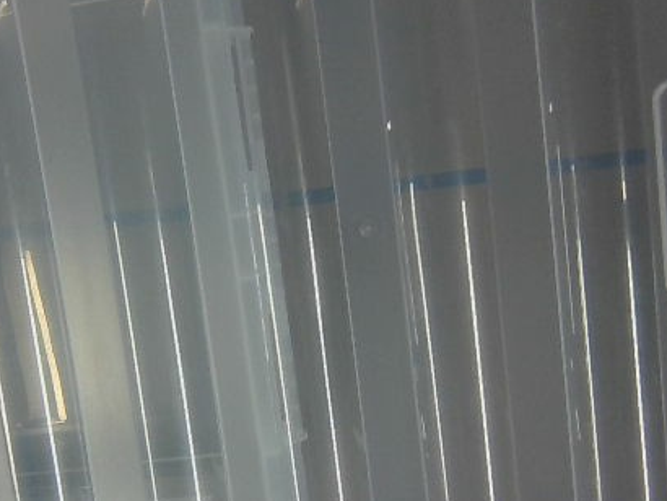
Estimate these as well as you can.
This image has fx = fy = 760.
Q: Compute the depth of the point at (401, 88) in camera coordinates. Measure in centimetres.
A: 48.1 centimetres
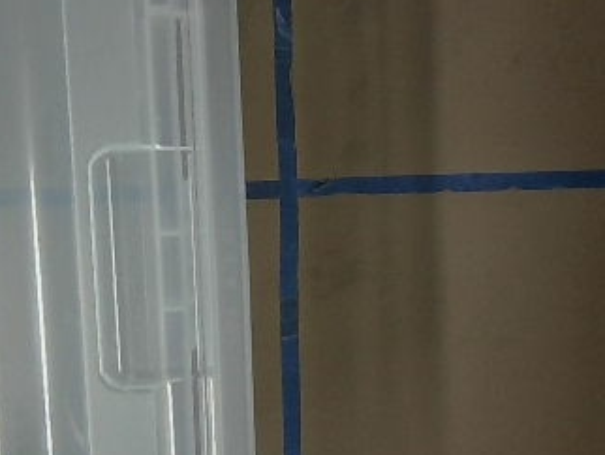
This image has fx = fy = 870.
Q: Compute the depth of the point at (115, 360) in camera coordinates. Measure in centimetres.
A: 39.7 centimetres
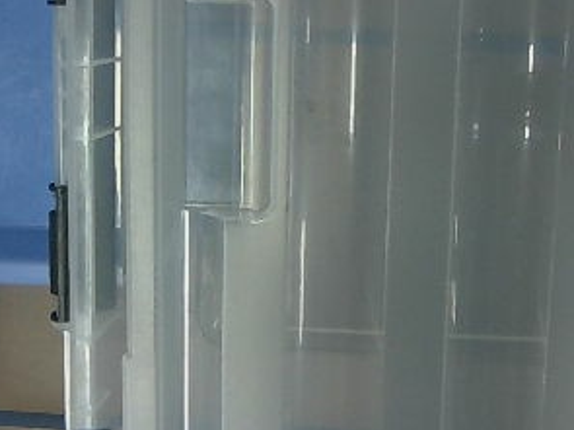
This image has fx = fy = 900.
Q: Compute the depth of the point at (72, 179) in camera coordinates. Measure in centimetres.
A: 32.4 centimetres
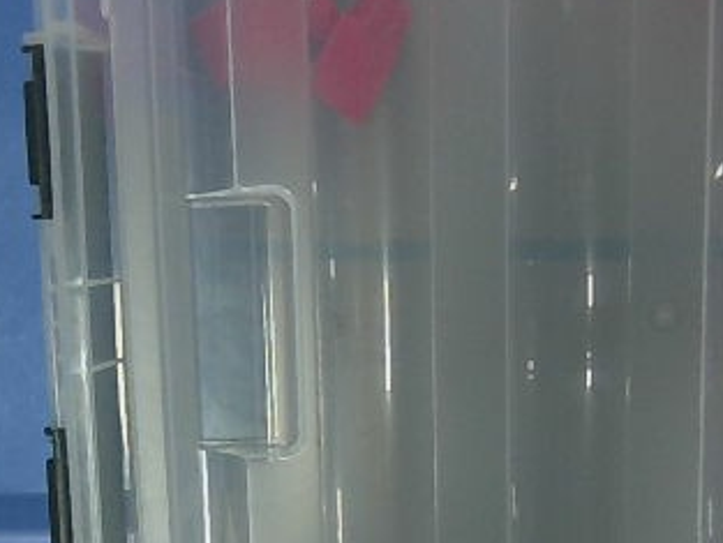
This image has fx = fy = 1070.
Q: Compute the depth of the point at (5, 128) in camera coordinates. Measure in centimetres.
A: 50.1 centimetres
